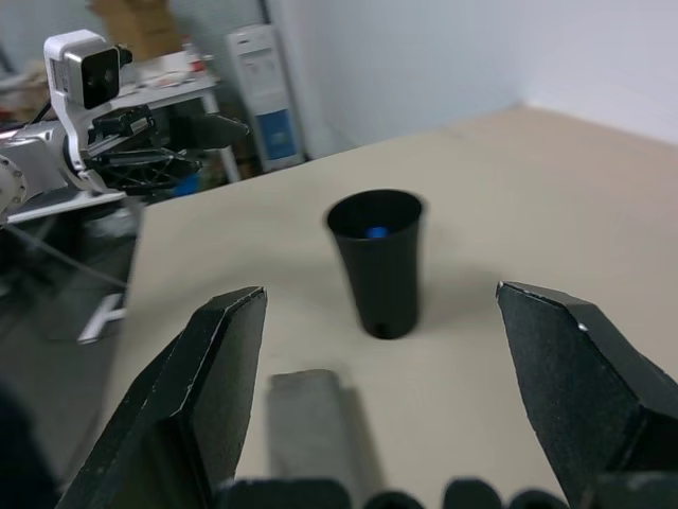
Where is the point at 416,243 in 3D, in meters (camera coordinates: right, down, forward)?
(0.063, -0.011, 0.321)

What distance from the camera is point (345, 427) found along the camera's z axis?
272 mm

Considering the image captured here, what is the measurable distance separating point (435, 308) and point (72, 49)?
35.7cm

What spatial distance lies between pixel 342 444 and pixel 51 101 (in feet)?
1.144

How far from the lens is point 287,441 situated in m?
0.266

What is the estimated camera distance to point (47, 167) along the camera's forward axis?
13.84 inches

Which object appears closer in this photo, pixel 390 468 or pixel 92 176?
pixel 390 468

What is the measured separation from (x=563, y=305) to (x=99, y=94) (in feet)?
1.222

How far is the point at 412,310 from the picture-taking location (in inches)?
13.84

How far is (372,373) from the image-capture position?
334mm

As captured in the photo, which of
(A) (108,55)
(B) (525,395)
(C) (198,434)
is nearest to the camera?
(C) (198,434)

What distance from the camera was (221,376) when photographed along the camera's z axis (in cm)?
7.2

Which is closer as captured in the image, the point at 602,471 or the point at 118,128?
the point at 602,471

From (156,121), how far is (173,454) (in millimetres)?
352

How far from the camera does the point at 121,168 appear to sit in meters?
0.336

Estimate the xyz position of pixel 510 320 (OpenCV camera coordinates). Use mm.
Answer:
(42, 15, 98)

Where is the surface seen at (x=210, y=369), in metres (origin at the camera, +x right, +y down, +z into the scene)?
(-0.020, 0.018, 0.067)

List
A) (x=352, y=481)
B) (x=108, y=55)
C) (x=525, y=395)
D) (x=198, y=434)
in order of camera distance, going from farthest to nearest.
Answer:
(x=108, y=55), (x=352, y=481), (x=525, y=395), (x=198, y=434)

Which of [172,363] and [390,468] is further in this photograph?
[390,468]

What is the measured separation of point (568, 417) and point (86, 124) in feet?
1.261

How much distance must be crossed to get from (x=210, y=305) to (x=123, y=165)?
30.3 cm

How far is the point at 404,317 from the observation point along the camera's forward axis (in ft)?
1.143

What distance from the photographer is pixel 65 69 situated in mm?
309
